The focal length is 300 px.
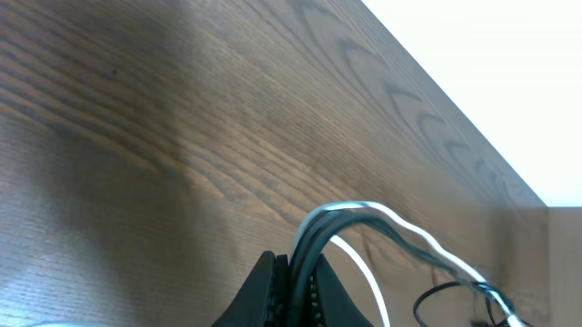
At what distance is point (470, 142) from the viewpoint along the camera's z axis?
0.634m

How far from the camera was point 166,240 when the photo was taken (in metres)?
0.240

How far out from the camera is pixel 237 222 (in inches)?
11.02

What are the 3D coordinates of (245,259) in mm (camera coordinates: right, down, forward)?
(-45, 91, 281)

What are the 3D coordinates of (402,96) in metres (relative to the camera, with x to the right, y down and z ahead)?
(0.178, -0.110, 0.482)

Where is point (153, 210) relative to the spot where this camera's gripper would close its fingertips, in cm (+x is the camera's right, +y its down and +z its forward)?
(-11.1, 0.4, 14.0)

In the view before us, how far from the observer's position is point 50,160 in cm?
19.9

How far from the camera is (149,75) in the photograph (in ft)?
0.802

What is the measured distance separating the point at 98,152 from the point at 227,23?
6.83 inches

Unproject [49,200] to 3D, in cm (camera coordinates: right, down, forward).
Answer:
(-16.4, 2.5, 19.7)

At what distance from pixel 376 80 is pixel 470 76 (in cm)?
21.5

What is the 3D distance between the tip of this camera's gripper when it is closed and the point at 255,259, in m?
0.205

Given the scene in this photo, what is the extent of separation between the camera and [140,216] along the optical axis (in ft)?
0.753

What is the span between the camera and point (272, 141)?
0.315 metres

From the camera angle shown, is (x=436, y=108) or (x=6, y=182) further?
(x=436, y=108)

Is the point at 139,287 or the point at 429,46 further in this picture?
the point at 429,46

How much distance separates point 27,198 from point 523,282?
0.982 meters

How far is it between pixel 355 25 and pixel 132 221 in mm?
379

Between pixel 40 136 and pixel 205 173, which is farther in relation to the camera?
pixel 205 173

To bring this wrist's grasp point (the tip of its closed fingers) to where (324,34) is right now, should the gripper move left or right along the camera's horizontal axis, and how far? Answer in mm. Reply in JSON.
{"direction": "right", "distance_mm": 41}

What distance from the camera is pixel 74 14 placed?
0.216 metres

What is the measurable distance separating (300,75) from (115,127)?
205mm

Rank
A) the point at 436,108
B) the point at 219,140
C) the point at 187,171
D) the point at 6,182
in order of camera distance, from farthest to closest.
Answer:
the point at 436,108
the point at 219,140
the point at 187,171
the point at 6,182

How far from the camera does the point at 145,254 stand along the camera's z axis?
0.229 metres

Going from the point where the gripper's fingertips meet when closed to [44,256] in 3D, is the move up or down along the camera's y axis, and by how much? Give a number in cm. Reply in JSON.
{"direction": "down", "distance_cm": 2.7}

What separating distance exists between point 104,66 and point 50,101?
4.5 cm

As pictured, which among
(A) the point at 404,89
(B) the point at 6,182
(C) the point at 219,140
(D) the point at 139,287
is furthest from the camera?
(A) the point at 404,89
